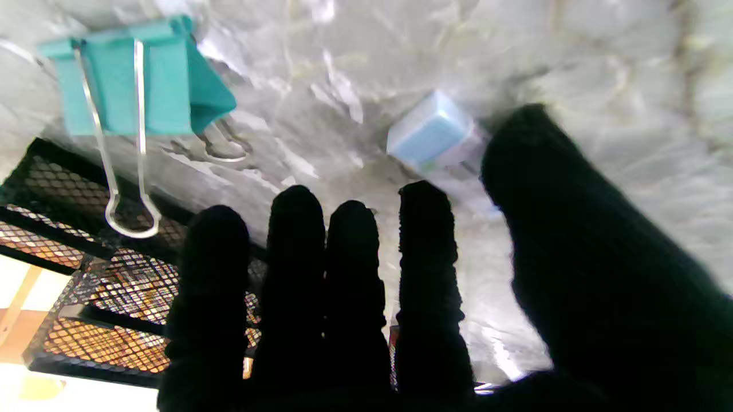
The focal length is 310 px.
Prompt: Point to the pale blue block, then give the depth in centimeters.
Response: x=430, y=129, 8.8 cm

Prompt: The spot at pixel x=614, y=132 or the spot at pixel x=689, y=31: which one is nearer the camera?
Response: Closer: the spot at pixel x=689, y=31

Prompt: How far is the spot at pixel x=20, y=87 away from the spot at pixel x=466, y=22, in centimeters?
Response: They're about 15.8 cm apart.

